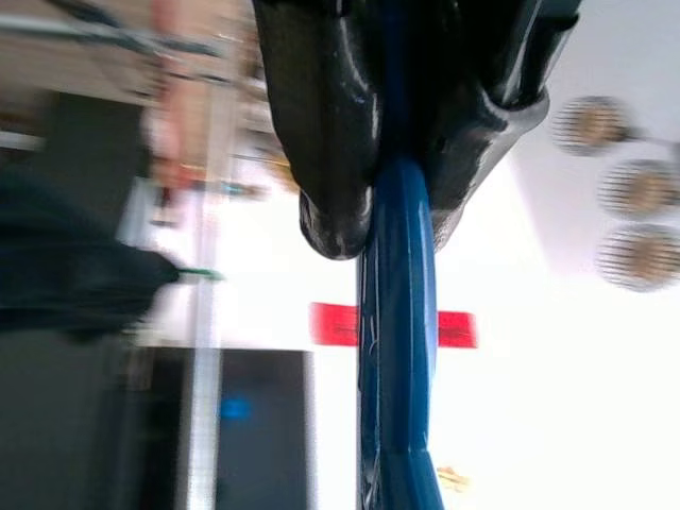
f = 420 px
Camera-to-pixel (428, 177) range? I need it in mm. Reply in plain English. Estimated at 70 mm.
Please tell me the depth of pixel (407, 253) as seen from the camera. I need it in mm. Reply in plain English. About 63 mm.
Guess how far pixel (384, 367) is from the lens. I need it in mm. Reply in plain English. Maybe 65 mm.
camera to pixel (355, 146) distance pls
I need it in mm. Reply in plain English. Maybe 63 mm.
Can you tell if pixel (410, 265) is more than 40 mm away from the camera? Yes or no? Yes
